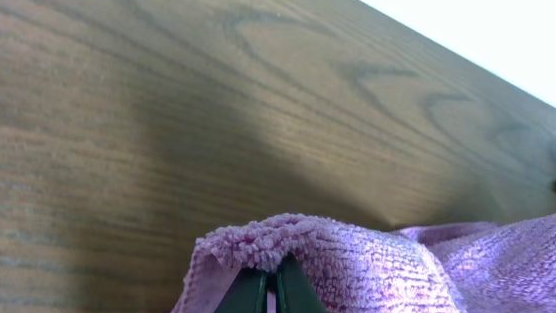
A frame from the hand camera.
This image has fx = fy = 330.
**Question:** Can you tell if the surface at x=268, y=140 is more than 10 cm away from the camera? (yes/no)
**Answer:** yes

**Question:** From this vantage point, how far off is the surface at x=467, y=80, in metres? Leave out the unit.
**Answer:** 0.385

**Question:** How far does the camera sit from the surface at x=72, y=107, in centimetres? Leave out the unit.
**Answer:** 15.9

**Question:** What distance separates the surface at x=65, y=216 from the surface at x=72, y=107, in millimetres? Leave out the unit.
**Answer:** 55

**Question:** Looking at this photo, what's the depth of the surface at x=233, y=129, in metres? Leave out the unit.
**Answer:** 0.201

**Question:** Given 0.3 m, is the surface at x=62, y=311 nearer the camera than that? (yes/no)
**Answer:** yes

